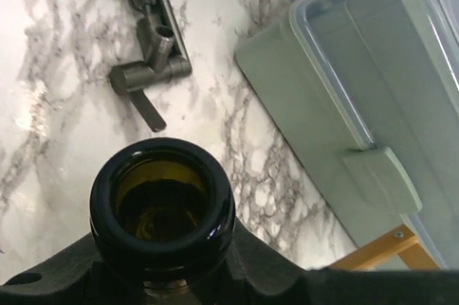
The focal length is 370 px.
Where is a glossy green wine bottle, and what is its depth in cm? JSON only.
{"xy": [163, 215], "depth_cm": 11.8}
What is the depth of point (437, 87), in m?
0.319
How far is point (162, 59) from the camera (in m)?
0.353
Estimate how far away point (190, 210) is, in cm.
11.5
